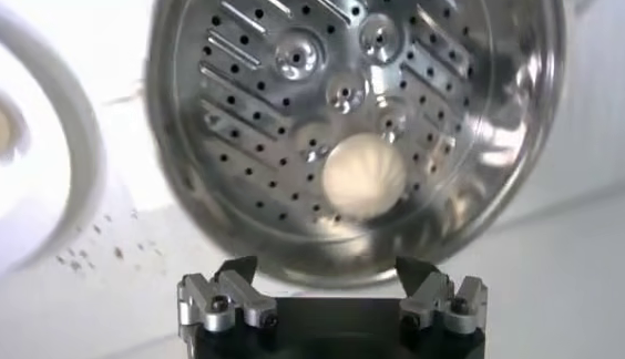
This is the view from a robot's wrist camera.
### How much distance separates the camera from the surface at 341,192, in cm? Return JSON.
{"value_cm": 31.0}

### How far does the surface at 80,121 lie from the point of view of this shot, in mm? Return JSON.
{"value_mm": 410}

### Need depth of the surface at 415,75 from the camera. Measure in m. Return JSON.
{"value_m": 0.322}

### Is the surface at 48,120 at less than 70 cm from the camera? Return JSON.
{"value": true}

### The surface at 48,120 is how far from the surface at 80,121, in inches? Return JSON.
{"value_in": 1.2}

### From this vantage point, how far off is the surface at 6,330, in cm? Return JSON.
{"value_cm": 48.1}

